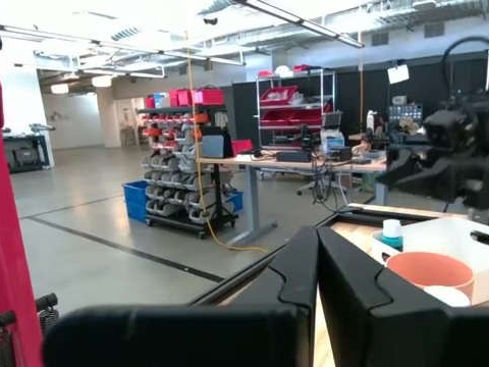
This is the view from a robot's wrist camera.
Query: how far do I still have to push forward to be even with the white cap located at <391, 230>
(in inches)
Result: 13.9 inches
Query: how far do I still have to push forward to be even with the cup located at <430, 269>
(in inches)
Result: 7.4 inches
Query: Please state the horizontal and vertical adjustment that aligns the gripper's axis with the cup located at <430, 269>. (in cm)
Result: right: 13.4 centimeters, down: 13.7 centimeters
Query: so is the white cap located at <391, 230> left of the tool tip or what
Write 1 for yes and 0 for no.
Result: 0
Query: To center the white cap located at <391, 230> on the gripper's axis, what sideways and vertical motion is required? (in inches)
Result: right: 5.8 inches, down: 7.0 inches
